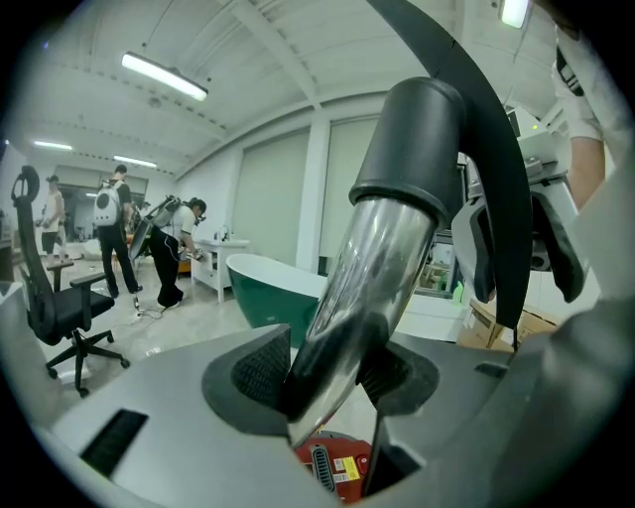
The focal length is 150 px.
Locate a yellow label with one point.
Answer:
[348, 466]

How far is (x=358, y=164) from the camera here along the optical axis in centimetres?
158.5

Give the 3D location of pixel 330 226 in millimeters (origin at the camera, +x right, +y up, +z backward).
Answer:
(123, 289, -1731)

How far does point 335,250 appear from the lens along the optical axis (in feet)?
5.617

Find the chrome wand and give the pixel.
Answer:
[367, 268]

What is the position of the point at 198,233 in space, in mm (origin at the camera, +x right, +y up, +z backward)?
(-2623, 384, -2718)

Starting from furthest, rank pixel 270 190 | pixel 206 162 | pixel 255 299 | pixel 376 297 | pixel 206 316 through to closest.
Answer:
pixel 206 162, pixel 270 190, pixel 206 316, pixel 255 299, pixel 376 297

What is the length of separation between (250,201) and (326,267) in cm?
161.8

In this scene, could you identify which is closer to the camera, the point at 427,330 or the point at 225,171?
the point at 427,330

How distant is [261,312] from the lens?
1.084 metres

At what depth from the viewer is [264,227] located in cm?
212.0

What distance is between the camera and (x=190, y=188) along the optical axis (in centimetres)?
304.9

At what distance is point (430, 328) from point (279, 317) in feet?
4.583

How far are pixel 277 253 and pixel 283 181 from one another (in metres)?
1.037

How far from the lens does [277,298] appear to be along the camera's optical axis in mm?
1028

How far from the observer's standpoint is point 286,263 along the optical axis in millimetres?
1961

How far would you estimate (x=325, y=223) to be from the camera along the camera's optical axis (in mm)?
1755

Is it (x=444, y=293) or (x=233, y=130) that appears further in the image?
(x=233, y=130)

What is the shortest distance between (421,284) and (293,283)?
140.9 cm
